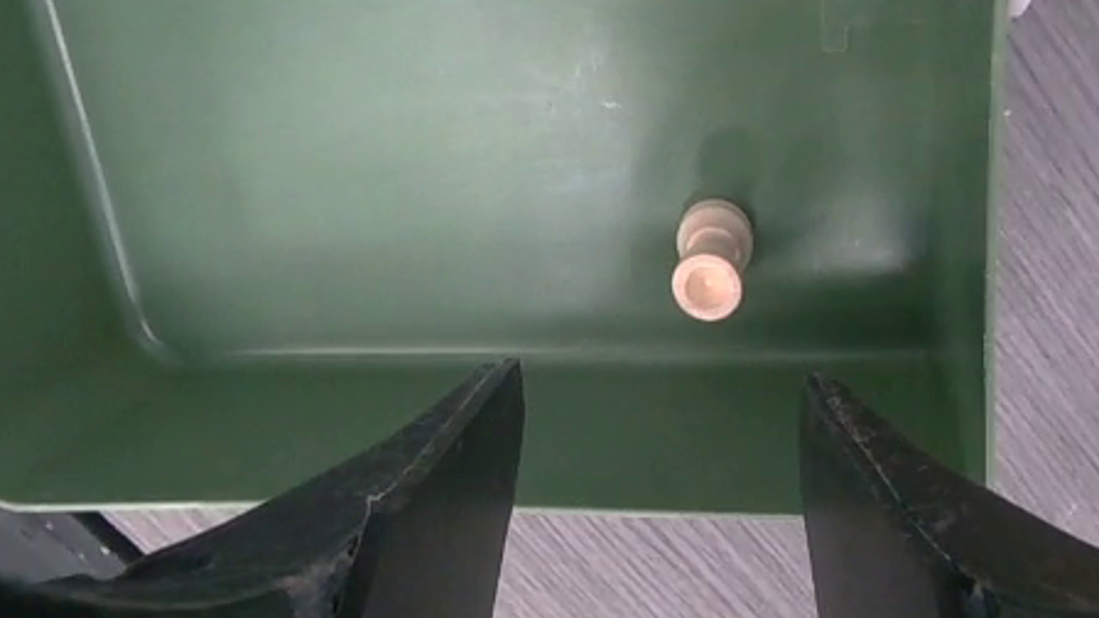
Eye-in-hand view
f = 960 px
the small cream wooden pawn at column 715, row 229–the green tray at column 334, row 33 distance (meters):
0.09
depth to the green tray (meters):
0.20
